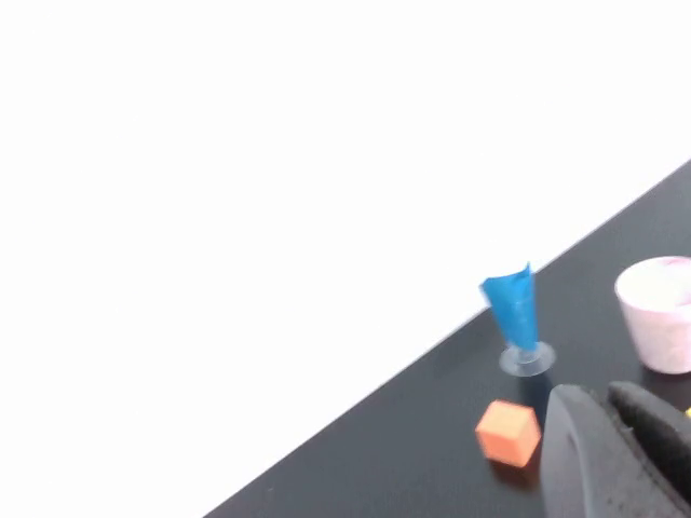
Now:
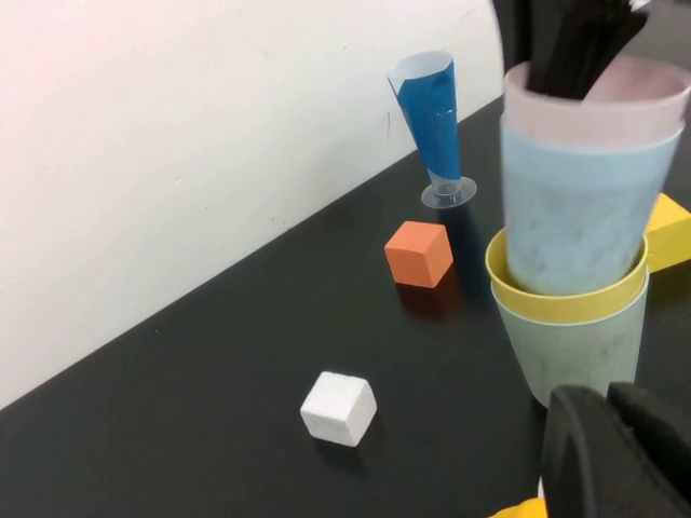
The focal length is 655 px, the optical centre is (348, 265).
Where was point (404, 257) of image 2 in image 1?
[495, 439]
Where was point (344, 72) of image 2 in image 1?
[428, 249]
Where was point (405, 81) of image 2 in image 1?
[489, 278]
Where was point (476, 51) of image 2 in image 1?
[544, 213]
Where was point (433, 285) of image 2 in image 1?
[523, 464]
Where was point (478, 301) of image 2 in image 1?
hidden
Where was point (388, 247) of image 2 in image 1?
[479, 429]
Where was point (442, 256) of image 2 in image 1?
[530, 439]
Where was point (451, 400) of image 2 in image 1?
out of view
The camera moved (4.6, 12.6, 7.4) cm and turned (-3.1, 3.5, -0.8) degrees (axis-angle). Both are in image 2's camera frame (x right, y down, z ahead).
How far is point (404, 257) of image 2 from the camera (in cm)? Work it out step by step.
In image 1: (495, 439)
Lens distortion: small
Without the rotation = (495, 439) rotated by (3.1, -3.5, 0.8) degrees = (450, 401)
Parallax in y = 401 − 257 = 144 px
Pixels from centre = 401 − 265 = 136 px
Depth = (focal length × move down − pixels from centre × move ahead) ÷ parallax = (655 × 12.6 − 136 × 7.4) ÷ 144 = (8253 − 1006.4) ÷ 144 = 7246.6 ÷ 144 = 50.3 cm
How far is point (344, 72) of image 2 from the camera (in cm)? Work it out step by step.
In image 1: (428, 249)
Lens distortion: small
Without the rotation = (428, 249) rotated by (3.1, -3.5, 0.8) degrees = (388, 214)
Parallax in y = 214 − 72 = 142 px
Pixels from centre = 214 − 265 = -51 px
Depth = (focal length × move down − pixels from centre × move ahead) ÷ parallax = (655 × 12.6 − (-51) × 7.4) ÷ 142 = (8253 − (-377.4)) ÷ 142 = 8630.4 ÷ 142 = 60.8 cm
